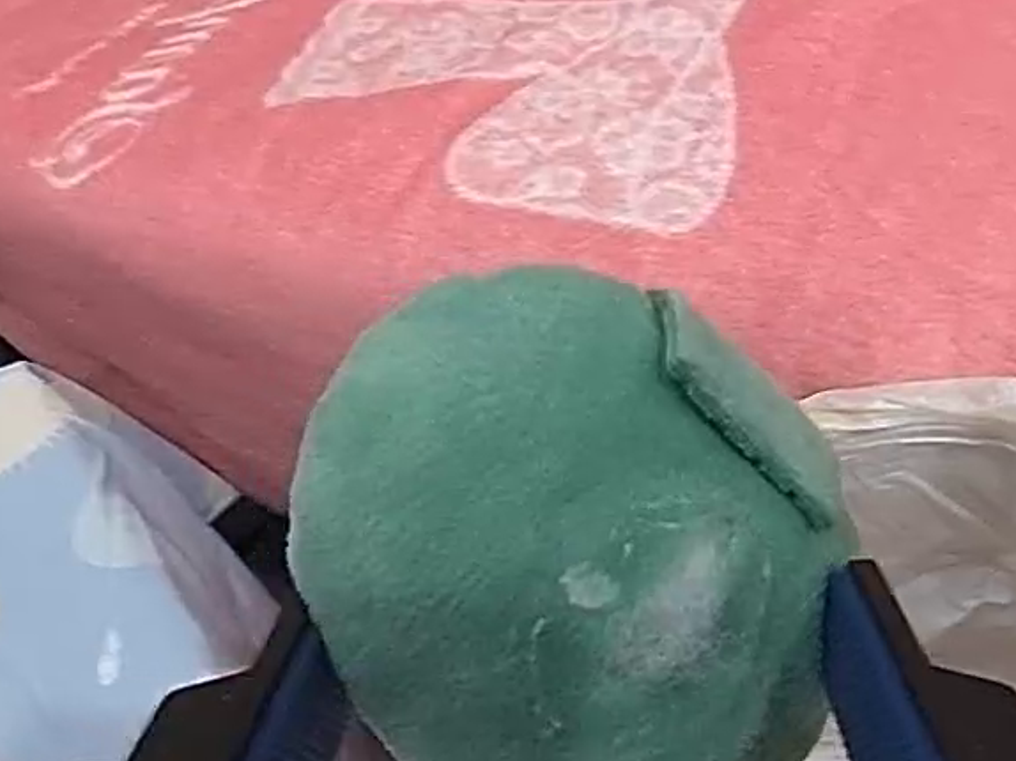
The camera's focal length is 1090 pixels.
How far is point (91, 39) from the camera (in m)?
0.537
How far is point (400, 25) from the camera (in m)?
0.481
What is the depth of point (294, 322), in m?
0.415
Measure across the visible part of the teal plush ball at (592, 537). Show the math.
Physical size ≈ 5.6 cm
Edges: (395, 754), (752, 363)
Apparent size = √((752 - 395)² + (754 - 363)²) = 529 px
